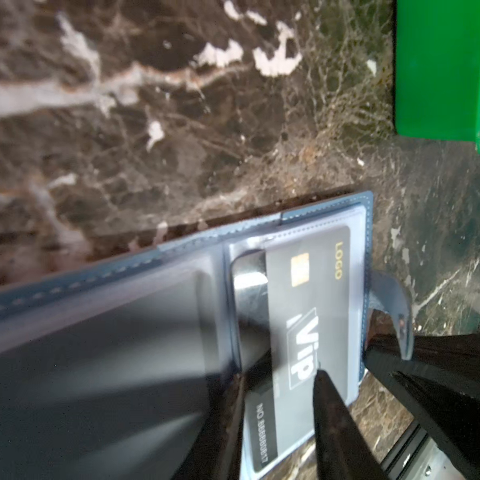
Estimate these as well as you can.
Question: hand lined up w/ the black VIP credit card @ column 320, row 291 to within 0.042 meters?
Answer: Yes.

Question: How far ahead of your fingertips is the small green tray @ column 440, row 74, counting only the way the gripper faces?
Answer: ~7.0 centimeters.

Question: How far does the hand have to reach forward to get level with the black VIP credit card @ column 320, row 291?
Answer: ~2.6 centimeters.

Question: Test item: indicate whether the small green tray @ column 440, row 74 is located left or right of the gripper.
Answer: Right.

